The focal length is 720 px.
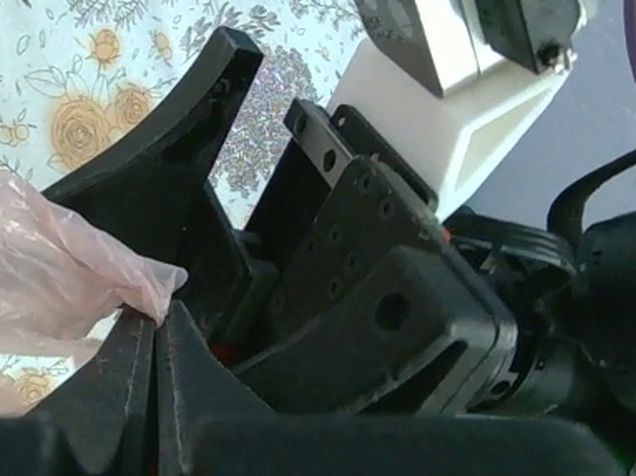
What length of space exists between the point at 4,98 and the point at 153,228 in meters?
0.16

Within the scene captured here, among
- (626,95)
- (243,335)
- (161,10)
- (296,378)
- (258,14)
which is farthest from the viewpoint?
(626,95)

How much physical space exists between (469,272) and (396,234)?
21mm

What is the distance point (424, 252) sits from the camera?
14.1 cm

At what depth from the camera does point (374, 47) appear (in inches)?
7.64

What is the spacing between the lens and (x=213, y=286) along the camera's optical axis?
0.21 metres

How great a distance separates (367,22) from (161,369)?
0.12 metres

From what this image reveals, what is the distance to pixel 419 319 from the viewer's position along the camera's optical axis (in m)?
0.13

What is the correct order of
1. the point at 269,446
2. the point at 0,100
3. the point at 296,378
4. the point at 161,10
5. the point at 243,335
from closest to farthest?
1. the point at 269,446
2. the point at 296,378
3. the point at 243,335
4. the point at 0,100
5. the point at 161,10

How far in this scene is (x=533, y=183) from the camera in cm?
72.4

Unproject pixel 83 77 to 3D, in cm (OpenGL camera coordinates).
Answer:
(-12.8, 8.9, -37.4)

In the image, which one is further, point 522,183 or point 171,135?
point 522,183

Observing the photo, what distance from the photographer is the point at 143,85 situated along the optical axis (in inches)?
16.10

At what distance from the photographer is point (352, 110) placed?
0.20 m

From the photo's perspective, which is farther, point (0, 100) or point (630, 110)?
point (630, 110)

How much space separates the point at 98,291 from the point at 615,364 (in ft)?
0.45

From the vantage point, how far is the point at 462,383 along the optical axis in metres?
0.14

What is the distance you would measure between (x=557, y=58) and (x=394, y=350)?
0.07 metres

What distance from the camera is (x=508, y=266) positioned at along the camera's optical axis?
0.20 metres

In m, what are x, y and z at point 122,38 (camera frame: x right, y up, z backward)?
(-0.113, 0.116, -0.398)

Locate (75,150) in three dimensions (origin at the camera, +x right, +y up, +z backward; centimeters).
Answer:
(-13.0, 4.7, -36.7)

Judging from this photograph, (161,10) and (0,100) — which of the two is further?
(161,10)
